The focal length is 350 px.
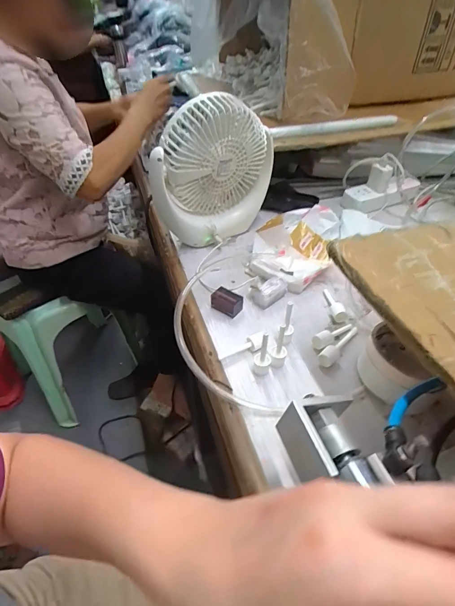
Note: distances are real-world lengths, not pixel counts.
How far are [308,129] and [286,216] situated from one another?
18.9cm

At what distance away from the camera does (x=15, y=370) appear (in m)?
1.220

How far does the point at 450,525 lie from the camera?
0.117 metres

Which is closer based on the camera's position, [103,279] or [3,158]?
[3,158]

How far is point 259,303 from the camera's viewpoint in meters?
0.493

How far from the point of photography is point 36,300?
2.924ft

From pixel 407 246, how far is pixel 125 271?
0.723 m

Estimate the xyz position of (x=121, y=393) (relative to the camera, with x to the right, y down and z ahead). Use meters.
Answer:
(-0.358, 0.305, 1.195)

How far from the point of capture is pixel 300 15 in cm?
58.2

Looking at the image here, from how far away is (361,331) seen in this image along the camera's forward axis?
0.461 m

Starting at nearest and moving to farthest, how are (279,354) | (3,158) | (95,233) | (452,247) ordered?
1. (452,247)
2. (279,354)
3. (3,158)
4. (95,233)

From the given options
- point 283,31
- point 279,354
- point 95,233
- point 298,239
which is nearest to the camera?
point 279,354

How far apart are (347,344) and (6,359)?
1.158 meters

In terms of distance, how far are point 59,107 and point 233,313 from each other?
19.44 inches

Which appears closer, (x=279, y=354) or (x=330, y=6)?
(x=279, y=354)

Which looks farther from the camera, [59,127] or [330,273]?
[59,127]

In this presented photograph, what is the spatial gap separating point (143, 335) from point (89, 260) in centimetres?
50.2

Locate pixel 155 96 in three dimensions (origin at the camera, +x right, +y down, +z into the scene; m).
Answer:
(-0.146, -0.422, 0.723)

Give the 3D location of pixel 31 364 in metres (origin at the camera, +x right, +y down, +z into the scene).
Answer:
(-0.543, 0.170, 0.983)

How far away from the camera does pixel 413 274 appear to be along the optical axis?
0.319 meters

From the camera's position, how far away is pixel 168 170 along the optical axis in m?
0.502

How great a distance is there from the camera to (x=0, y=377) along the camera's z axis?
45.43 inches

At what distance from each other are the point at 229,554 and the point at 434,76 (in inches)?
37.65
